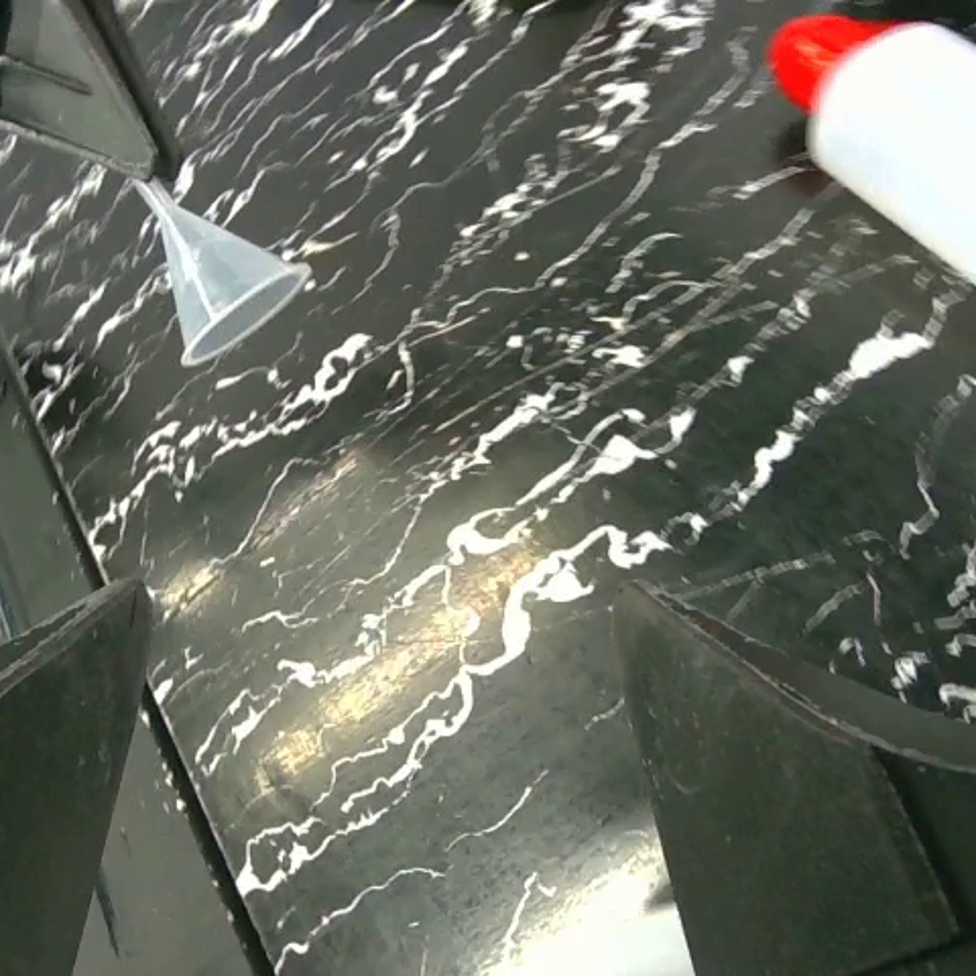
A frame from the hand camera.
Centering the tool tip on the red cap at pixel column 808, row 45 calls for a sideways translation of 7.0 in to the right.
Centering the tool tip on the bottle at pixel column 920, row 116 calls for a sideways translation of 7.6 in to the right.
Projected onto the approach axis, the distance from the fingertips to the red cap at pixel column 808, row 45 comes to 10.7 in.
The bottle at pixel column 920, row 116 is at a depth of 11.1 in.
